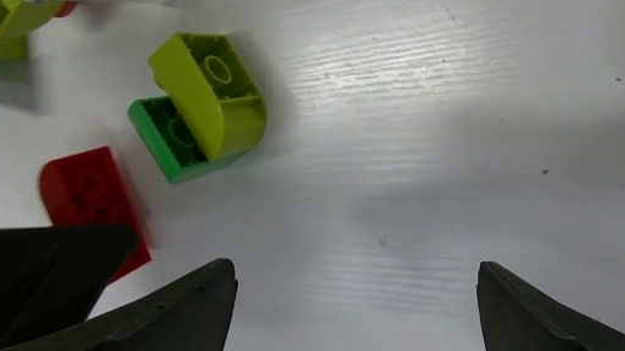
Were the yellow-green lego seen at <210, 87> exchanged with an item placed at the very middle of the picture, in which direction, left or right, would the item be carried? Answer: left
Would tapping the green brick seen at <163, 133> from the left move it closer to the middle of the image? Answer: yes
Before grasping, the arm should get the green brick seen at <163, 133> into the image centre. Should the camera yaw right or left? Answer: left
